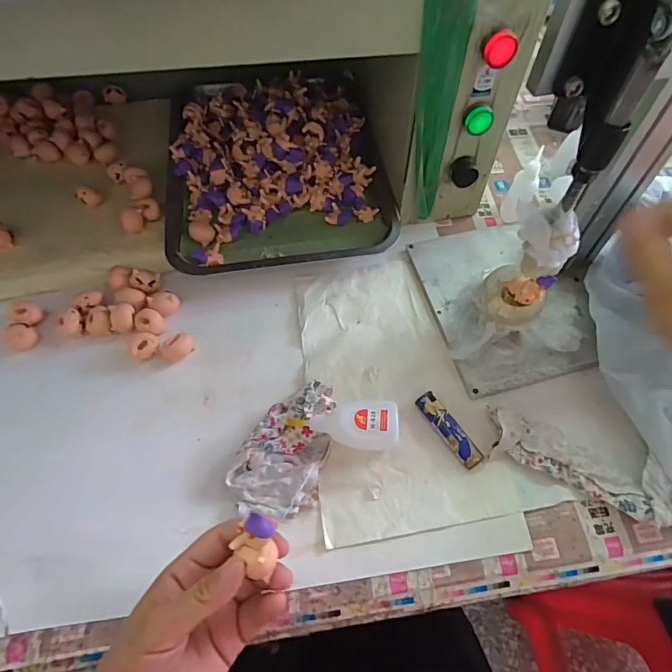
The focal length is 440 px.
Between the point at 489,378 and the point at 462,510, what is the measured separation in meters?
0.132

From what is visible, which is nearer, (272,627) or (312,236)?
(272,627)

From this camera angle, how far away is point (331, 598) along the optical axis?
36.0 centimetres

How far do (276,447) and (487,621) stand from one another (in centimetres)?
81.3

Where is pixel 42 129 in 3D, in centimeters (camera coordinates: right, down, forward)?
(-37.5, -26.5, 59.5)

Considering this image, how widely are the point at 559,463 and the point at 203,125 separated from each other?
1.865 feet

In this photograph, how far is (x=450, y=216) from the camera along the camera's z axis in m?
0.559

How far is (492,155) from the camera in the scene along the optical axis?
48.2 centimetres

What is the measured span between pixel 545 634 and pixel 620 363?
66.6 cm

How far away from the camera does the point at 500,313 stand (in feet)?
1.420

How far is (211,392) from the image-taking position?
448 mm

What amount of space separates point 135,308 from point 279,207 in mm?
196

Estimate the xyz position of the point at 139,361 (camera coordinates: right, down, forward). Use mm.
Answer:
(-196, 26, 459)

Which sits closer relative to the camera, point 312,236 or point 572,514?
point 572,514

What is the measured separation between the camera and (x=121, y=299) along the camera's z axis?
48.5 centimetres

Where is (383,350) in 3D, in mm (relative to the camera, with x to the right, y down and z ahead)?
(51, 15, 465)

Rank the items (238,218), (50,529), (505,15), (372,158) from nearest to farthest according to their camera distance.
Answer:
(505,15) → (50,529) → (238,218) → (372,158)

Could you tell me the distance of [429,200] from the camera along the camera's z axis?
1.693ft

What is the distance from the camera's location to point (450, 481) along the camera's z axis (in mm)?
395

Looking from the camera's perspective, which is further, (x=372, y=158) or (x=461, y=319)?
(x=372, y=158)

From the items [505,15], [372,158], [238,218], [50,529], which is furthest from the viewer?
[372,158]

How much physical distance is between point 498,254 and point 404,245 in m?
0.110

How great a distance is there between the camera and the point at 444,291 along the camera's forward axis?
49.0cm
